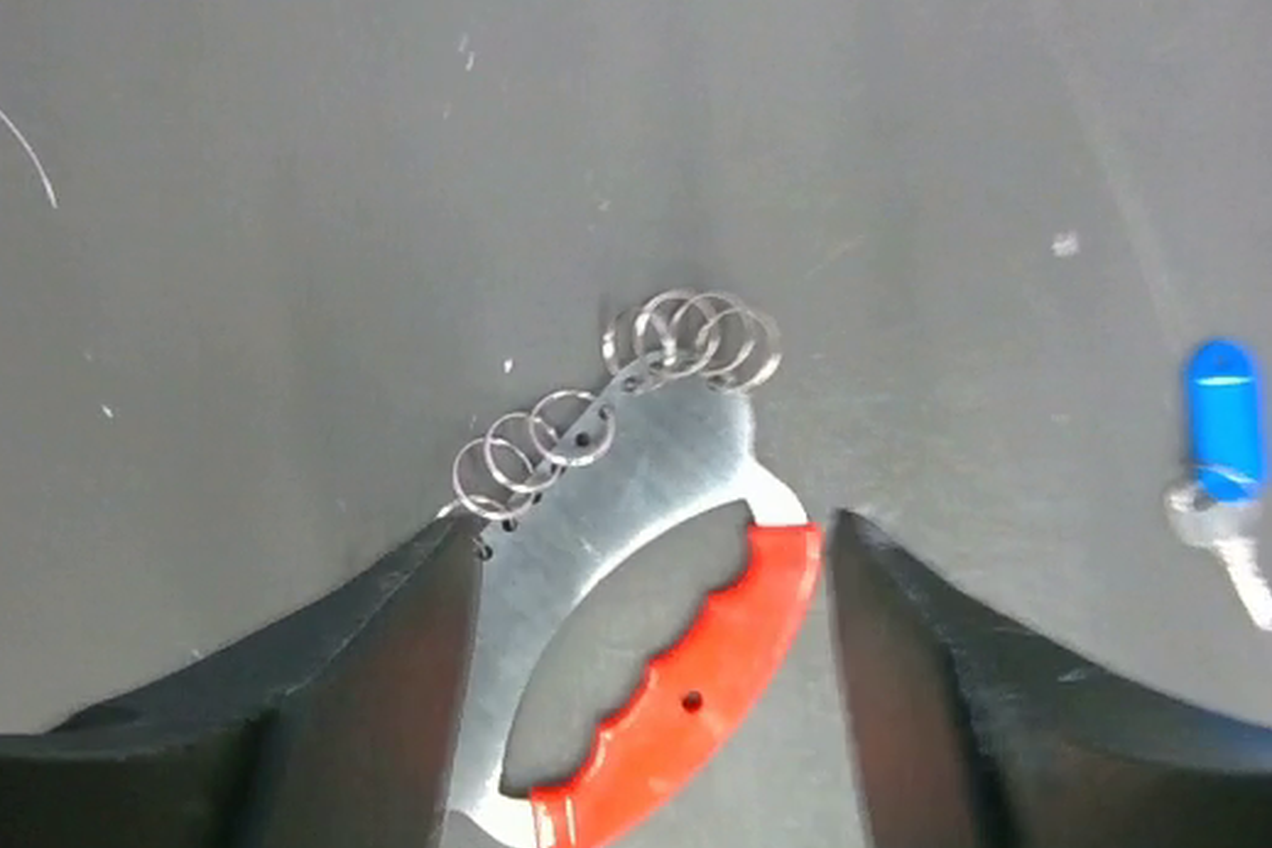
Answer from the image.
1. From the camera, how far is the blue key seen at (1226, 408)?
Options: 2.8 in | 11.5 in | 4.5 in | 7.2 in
11.5 in
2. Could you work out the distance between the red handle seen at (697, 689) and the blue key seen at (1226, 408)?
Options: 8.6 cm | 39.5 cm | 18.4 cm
18.4 cm
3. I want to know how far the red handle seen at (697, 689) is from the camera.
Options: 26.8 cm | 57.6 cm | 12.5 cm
26.8 cm
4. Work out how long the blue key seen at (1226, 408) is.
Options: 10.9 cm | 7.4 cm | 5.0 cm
5.0 cm
